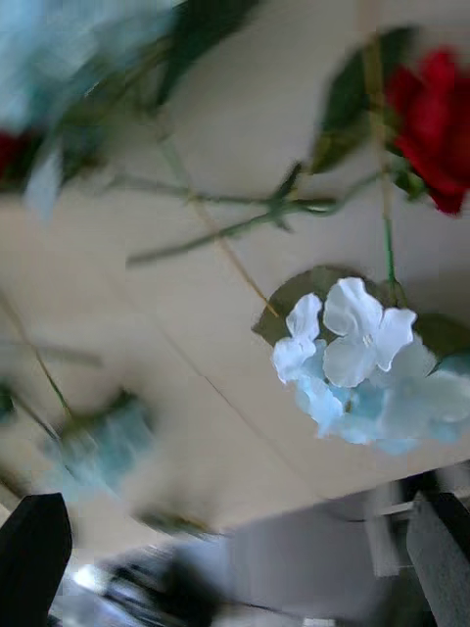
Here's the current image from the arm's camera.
### Find the distance between the red flower located at (x=437, y=121) and the camera. (Unit: m) Format: JSON
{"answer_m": 0.218}

### Quick one: pixel (x=332, y=75) or pixel (x=303, y=418), which is farther out from the camera? Format: JSON
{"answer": "pixel (x=303, y=418)"}

### I need to know which of the blue flower located at (x=361, y=367) and pixel (x=301, y=556) is farther from the camera. Format: JSON
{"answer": "pixel (x=301, y=556)"}

### Does pixel (x=384, y=71) lie farther from the camera than pixel (x=46, y=225)? Format: JSON
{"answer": false}

### What distance separates pixel (x=206, y=190) from the camera (m)? Format: JSON
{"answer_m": 0.299}

### Judging from the image, how far is the blue flower located at (x=361, y=367) from the red flower located at (x=437, y=121) (m)? Format: JSON
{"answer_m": 0.147}

### Tell me the distance from the viewpoint to pixel (x=396, y=64). (Unit: m) Format: JSON
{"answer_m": 0.223}

